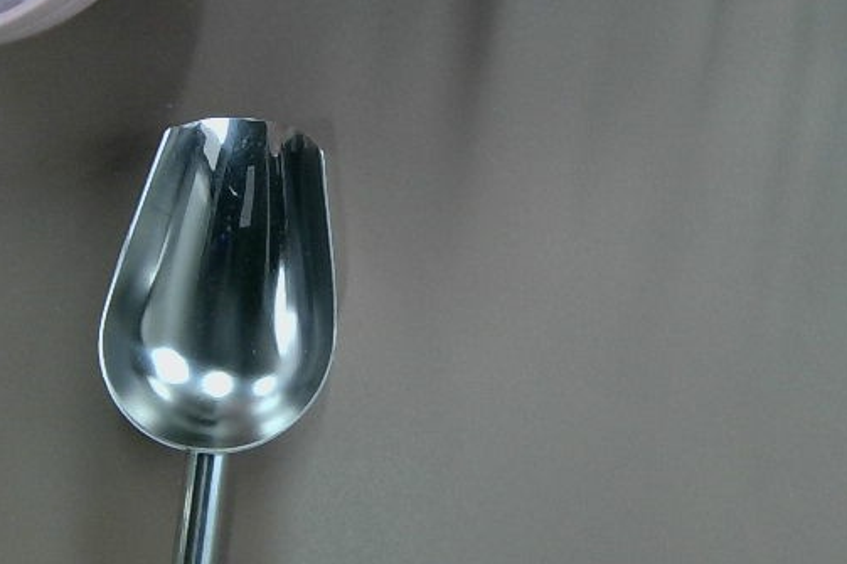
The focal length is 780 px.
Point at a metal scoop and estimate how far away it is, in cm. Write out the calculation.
Position in the image: (224, 312)
Opposite edges: (99, 365), (297, 420)
Size in the image = sqrt((297 - 99)**2 + (420 - 365)**2) = 205 px
Real size ~ 8.4 cm
Depth = focal length * real size / size in the image = 780 * 8.4 / 205 = 32.0 cm
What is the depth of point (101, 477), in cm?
36.6
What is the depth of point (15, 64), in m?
0.35
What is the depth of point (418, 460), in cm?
37.6
